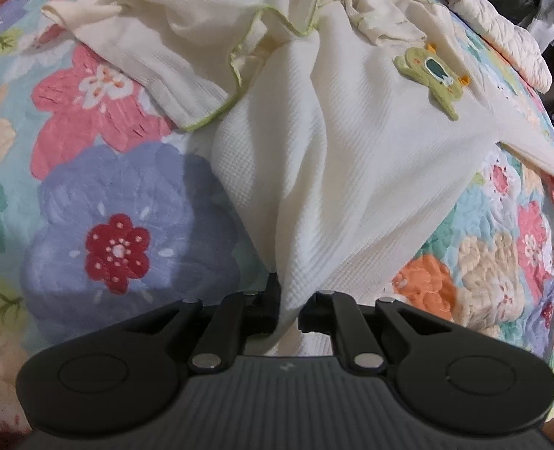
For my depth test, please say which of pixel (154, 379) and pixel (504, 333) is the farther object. Pixel (504, 333)
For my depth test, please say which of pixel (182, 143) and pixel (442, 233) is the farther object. Pixel (442, 233)
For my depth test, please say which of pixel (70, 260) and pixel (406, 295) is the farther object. Pixel (406, 295)
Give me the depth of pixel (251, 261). ~0.179 m
